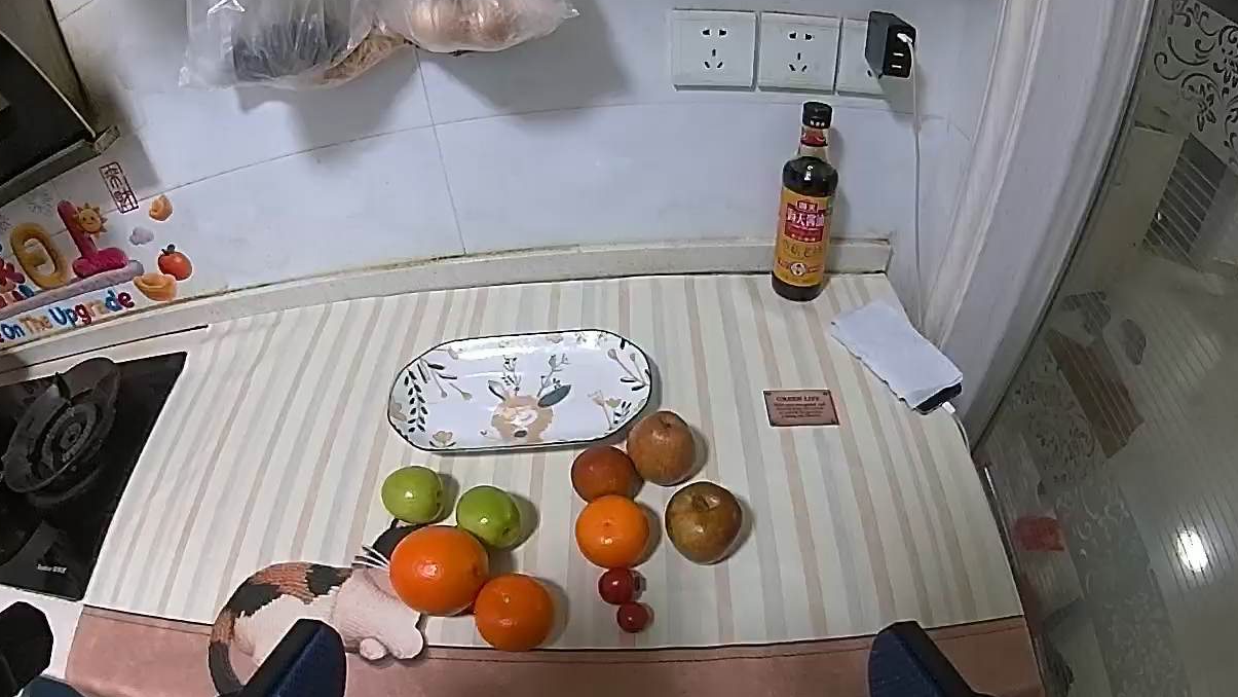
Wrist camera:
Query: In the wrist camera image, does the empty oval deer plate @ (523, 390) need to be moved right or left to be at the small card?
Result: right
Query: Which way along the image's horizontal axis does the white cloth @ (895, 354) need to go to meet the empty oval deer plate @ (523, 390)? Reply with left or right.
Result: left
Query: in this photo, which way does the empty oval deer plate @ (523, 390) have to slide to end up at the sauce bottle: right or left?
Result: right
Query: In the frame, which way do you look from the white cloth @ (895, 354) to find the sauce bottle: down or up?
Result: up
